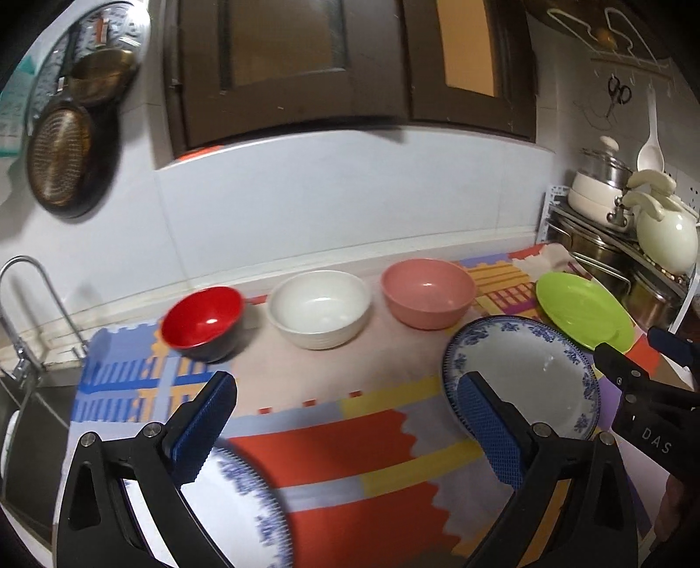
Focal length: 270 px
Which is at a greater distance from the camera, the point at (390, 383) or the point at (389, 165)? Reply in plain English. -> Measured from the camera, the farther of the point at (390, 383) and the point at (389, 165) is the point at (389, 165).
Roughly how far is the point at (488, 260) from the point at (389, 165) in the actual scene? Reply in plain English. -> The point at (389, 165) lies at a distance from the point at (488, 260) of about 26.3 centimeters.
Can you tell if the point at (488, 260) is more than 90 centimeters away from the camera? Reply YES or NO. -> NO
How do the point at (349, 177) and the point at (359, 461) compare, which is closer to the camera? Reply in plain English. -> Between the point at (349, 177) and the point at (359, 461), the one more in the foreground is the point at (359, 461).
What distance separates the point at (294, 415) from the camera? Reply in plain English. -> The distance from the camera to the point at (294, 415) is 25.0 centimeters.
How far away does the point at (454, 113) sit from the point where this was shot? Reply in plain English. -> The z-distance from the camera to the point at (454, 113) is 38.2 centimeters.
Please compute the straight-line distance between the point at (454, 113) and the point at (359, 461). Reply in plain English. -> The vector from the point at (454, 113) to the point at (359, 461) has a length of 54.8 centimeters.
